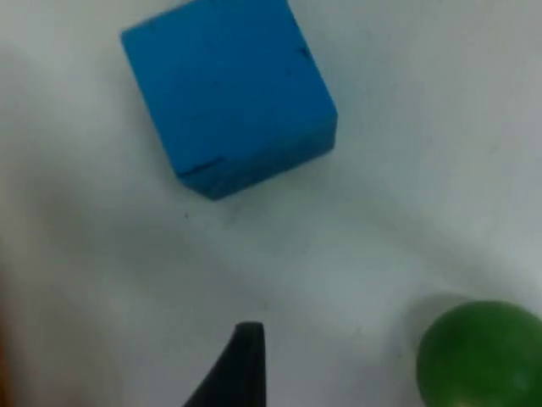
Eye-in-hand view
### I wonder if the spot at <208, 168> is further away from the camera than the spot at <168, 394>. True or false?
false

### I need the actual distance from the spot at <190, 331> to the spot at <208, 168>, not the on-screen one. Use cm.
Estimated: 7.0 centimetres.

### From this vantage point, how far off is the spot at <181, 273> (cm)?
Approximately 20.2 centimetres.

### What distance separates the spot at <444, 177> from the spot at <125, 136> (cm)?
Looks like 12.8 centimetres.

### Please give distance of the spot at <251, 215> from the spot at <168, 394>. Use cm.
That's roughly 7.4 centimetres.

### Compute the depth of the spot at <190, 331> in camera coordinates. Use cm.
19.8 centimetres from the camera.

